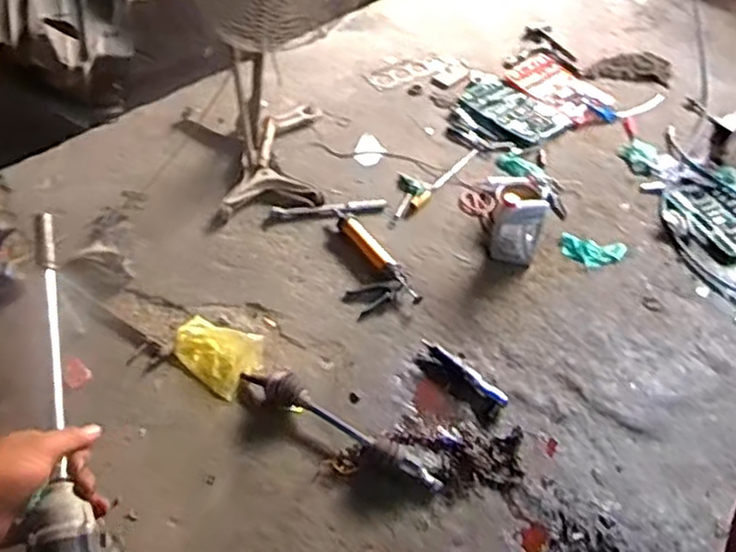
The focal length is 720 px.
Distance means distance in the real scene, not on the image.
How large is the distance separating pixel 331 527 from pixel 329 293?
72.5cm

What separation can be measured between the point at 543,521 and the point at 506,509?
8.9 cm

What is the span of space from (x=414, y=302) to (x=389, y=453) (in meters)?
0.544

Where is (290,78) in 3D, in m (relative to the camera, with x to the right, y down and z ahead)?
(-0.306, -0.779, 2.814)

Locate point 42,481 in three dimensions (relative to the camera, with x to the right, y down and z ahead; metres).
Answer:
(-0.276, 0.175, 0.594)

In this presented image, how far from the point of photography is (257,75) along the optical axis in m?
2.416

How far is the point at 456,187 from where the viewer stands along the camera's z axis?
8.262 ft

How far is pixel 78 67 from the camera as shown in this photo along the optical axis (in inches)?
39.61

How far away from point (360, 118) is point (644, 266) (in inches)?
45.30

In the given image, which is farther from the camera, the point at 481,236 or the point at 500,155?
the point at 500,155

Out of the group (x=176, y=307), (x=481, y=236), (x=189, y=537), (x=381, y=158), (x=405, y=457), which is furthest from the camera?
(x=381, y=158)

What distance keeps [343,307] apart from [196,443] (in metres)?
0.603

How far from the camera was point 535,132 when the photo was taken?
108.73 inches

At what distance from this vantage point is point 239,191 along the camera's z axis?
7.861 feet

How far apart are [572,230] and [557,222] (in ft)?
0.186

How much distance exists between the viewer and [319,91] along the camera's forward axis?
2814mm

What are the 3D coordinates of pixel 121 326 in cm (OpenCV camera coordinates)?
(-68.5, 14.0, 195.9)

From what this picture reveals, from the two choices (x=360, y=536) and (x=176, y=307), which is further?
(x=176, y=307)

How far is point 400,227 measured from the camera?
7.746 feet

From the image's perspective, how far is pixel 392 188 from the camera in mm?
2497

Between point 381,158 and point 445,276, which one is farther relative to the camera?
point 381,158

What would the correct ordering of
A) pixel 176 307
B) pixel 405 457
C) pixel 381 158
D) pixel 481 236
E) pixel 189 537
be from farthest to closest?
pixel 381 158, pixel 481 236, pixel 176 307, pixel 405 457, pixel 189 537

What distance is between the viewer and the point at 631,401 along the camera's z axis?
6.544 feet
